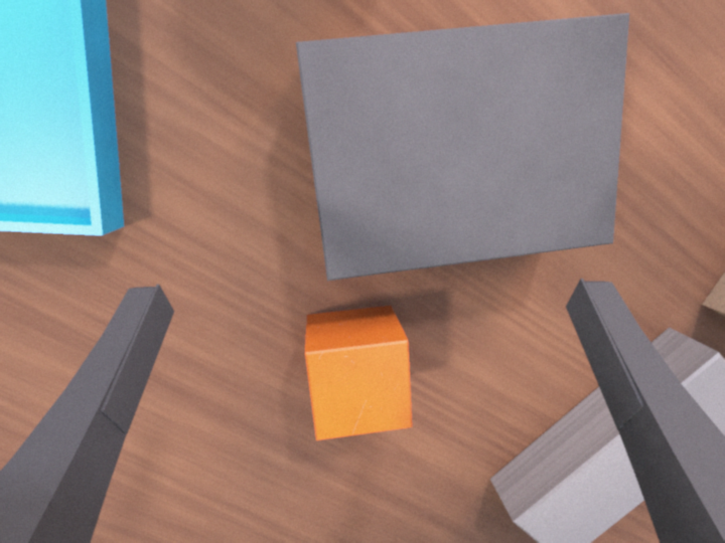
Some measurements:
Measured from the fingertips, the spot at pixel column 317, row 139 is eight centimetres away.
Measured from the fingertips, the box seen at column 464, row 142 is nine centimetres away.
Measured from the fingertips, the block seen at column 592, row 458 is twenty-one centimetres away.
